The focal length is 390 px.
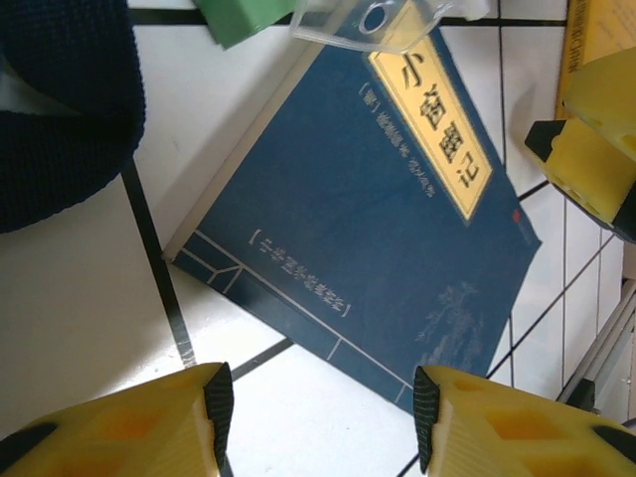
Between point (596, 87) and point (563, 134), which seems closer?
point (596, 87)

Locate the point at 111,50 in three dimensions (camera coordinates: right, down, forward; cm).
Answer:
(-4.4, -4.1, 8.4)

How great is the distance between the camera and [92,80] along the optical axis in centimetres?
8.4

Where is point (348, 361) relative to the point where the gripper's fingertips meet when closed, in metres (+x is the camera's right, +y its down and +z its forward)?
(0.010, 0.010, 0.051)

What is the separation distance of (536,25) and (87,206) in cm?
26.1

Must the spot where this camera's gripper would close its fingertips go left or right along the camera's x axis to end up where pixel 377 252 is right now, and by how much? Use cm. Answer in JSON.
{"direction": "right", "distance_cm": 2.1}

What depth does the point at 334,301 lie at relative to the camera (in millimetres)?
136

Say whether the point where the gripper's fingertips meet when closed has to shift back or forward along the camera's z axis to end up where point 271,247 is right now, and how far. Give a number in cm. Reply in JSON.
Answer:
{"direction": "forward", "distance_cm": 2.4}

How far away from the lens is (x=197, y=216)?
0.11 meters

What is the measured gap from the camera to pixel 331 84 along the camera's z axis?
123mm

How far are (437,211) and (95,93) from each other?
13.0cm

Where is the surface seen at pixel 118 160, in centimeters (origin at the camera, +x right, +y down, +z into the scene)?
(-4.5, -1.8, 8.8)

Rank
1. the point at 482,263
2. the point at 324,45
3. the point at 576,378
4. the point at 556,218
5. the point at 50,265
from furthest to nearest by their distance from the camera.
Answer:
the point at 576,378
the point at 556,218
the point at 482,263
the point at 324,45
the point at 50,265

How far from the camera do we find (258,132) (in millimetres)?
115

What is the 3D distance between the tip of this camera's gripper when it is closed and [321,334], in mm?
41

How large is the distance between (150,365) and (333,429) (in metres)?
0.08

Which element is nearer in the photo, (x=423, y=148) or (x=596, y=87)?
(x=596, y=87)

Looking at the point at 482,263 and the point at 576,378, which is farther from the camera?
the point at 576,378

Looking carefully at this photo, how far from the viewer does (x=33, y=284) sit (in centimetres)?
8.4

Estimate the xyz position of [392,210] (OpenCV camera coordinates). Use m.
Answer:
(0.029, -0.011, 0.148)

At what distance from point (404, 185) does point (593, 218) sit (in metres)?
0.14

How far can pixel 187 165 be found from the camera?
0.10 meters

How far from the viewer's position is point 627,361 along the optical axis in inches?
20.24

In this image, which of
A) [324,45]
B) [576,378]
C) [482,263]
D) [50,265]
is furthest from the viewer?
[576,378]

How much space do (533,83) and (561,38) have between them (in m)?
0.05

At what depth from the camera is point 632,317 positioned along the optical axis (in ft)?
1.58

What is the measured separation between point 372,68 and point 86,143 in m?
0.09
